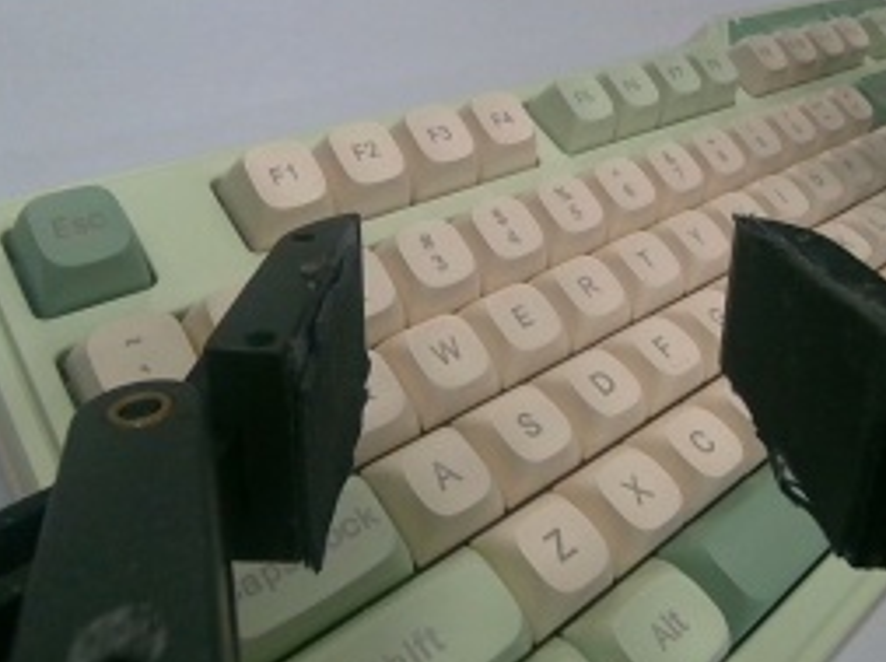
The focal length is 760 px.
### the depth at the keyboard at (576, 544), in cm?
around 11.8 cm

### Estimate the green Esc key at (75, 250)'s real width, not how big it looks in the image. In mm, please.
around 19 mm

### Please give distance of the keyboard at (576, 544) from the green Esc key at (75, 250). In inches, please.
around 3.6 in

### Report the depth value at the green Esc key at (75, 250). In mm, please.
around 122 mm

